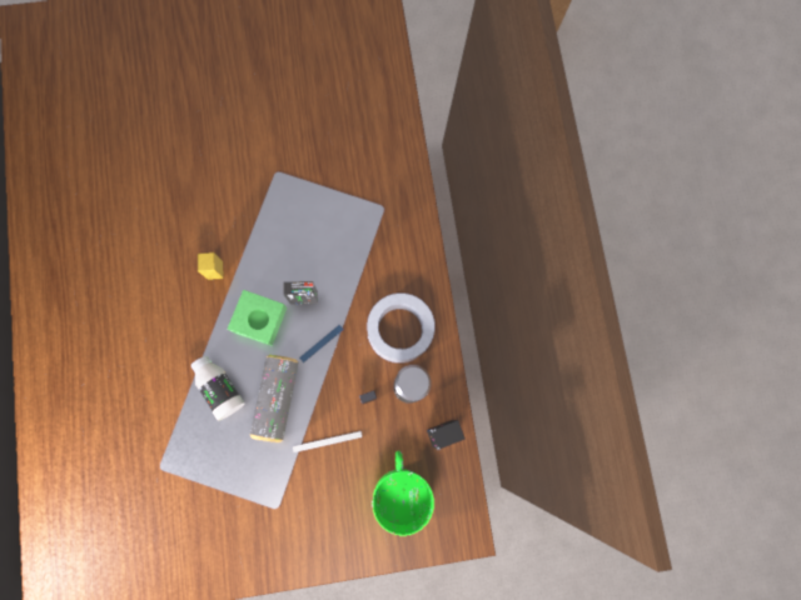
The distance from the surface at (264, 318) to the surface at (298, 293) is 9.8 centimetres.
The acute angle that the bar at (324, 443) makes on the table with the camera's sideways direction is 12°.
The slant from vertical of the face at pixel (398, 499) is 90°.
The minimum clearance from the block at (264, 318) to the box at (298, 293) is 0.8 centimetres.
